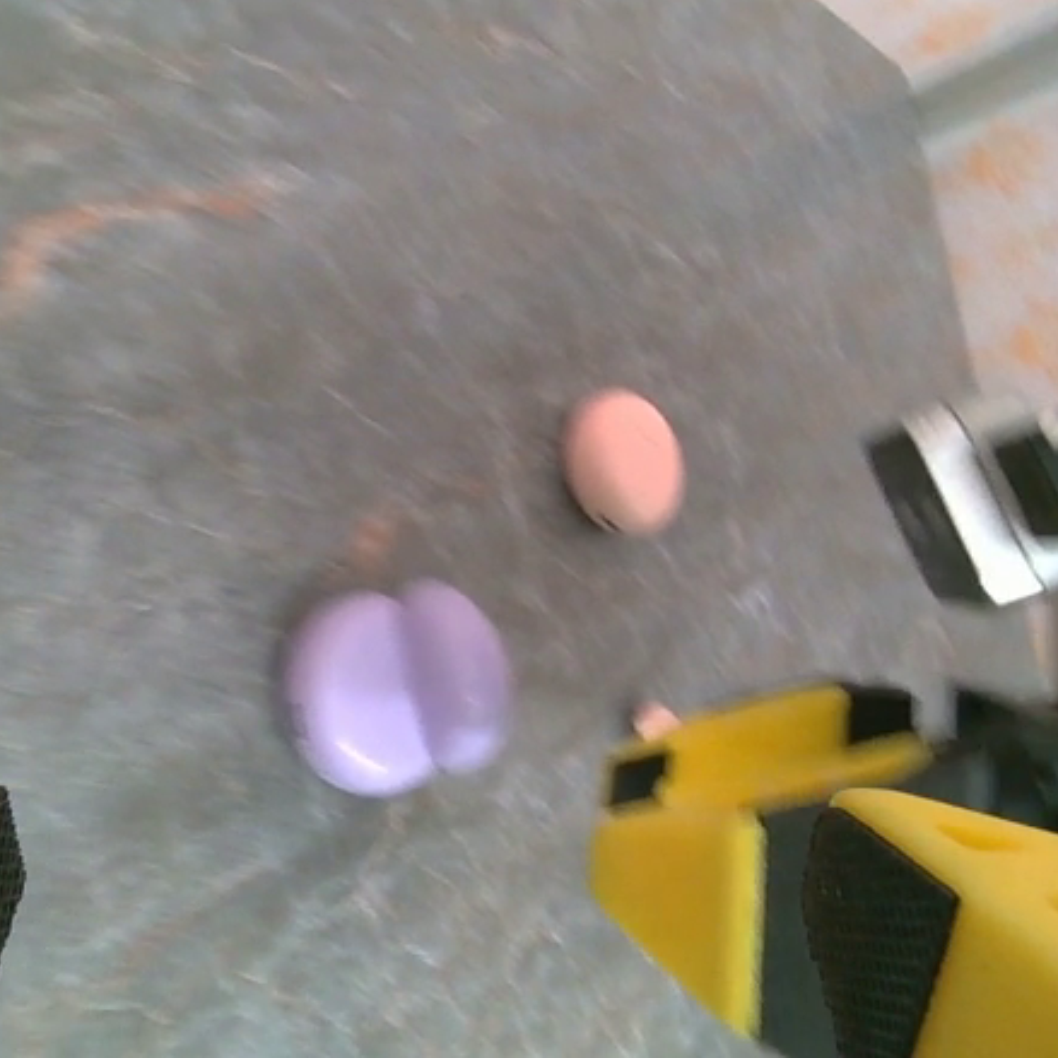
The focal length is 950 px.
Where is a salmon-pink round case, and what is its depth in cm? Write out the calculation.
Pixel: (622, 456)
Edge pixels: (624, 391), (624, 533)
Apparent size = 533 - 391 = 142 px
Actual size: about 5.0 cm
Depth = focal length * actual size / apparent size = 950 * 5.0 / 142 = 33.5 cm
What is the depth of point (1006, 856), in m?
0.072
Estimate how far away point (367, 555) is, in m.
0.262
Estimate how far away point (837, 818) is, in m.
0.085
